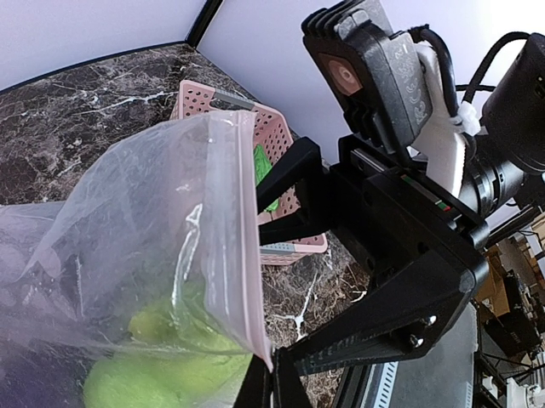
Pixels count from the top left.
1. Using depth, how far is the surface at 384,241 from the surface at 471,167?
approx 6.4 cm
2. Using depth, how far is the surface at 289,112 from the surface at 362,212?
approx 64.7 cm
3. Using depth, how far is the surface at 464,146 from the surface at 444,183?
approx 2.0 cm
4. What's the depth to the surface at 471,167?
About 12.9 cm from the camera.
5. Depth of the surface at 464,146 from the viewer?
About 10.0 cm.
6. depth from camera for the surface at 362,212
Somewhere near 15.6 cm.
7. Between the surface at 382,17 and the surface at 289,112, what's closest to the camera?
That would be the surface at 382,17.
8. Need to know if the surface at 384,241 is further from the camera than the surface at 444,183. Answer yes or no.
yes
